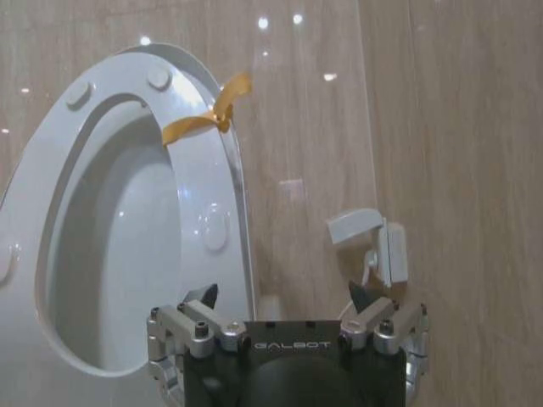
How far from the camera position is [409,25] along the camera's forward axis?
1.526 ft

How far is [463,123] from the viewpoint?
0.351 metres

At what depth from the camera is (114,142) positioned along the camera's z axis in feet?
1.380

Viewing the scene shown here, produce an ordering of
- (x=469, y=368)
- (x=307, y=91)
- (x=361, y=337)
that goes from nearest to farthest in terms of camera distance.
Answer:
(x=361, y=337), (x=469, y=368), (x=307, y=91)

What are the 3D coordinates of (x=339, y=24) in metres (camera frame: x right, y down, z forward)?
(0.170, -0.363, 0.710)

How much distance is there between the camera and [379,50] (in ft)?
1.954

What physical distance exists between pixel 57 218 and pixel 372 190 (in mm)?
621

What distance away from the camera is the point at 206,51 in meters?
0.717

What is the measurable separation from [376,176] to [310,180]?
0.163 m

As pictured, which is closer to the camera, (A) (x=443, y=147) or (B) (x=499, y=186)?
(B) (x=499, y=186)

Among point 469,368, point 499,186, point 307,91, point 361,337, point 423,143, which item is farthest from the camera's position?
point 307,91

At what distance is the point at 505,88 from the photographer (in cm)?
28.4

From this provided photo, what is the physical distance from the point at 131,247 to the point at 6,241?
145mm

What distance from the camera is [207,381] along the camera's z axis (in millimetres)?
106

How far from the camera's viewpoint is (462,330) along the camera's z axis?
395 mm

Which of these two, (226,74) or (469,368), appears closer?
(469,368)

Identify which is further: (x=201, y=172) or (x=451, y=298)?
(x=451, y=298)

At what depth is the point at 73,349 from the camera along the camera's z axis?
0.378 meters

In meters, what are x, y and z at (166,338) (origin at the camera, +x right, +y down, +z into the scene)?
(-0.056, 0.050, 0.143)

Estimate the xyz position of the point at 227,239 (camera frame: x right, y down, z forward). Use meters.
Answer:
(-0.055, 0.026, 0.326)

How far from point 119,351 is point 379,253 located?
1.580 ft

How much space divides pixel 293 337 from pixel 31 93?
0.930 metres

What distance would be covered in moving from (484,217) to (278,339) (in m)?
0.327
